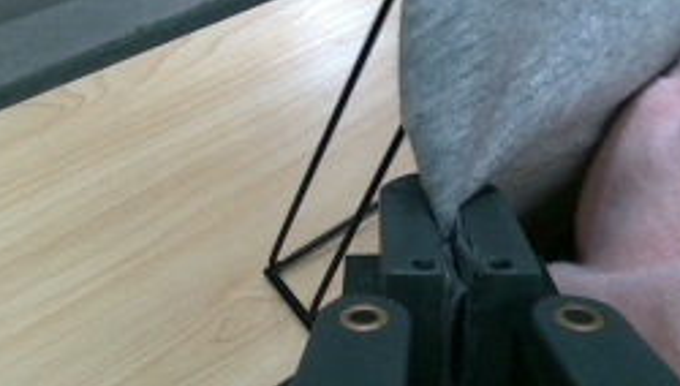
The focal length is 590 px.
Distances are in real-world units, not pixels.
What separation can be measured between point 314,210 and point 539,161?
0.173 meters

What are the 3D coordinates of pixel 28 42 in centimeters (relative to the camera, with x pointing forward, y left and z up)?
(129.3, 66.1, 32.2)

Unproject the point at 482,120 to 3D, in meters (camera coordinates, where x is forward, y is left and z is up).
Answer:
(0.097, -0.024, 0.012)

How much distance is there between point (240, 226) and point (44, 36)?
1.231m

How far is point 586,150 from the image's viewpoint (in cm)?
12.7

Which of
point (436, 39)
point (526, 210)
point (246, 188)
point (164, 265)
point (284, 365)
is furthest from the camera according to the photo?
point (246, 188)

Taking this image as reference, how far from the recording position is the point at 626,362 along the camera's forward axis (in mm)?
61

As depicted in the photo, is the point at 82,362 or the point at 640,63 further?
the point at 82,362

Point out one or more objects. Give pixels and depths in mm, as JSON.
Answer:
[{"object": "grey hat", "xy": [558, 14], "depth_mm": 119}]

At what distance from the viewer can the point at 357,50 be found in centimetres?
35.8

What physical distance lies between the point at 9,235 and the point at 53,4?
4.223 feet

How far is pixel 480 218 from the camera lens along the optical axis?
9.5cm

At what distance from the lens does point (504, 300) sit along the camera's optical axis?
0.259ft

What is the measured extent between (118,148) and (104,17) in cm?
117.5

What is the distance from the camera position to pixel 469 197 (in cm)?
10.5

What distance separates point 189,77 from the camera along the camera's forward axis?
34.3 centimetres

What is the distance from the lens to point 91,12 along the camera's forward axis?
135.6cm

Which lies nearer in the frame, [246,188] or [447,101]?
[447,101]
